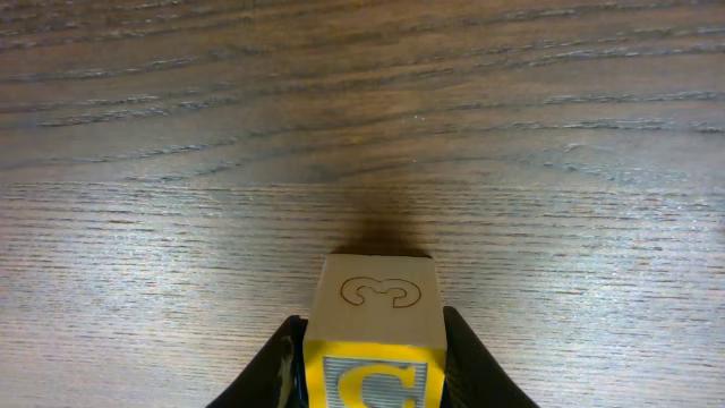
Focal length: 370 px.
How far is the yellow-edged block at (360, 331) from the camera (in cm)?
7.8
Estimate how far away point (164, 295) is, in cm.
11.5
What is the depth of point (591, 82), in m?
0.075
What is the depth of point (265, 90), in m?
0.082
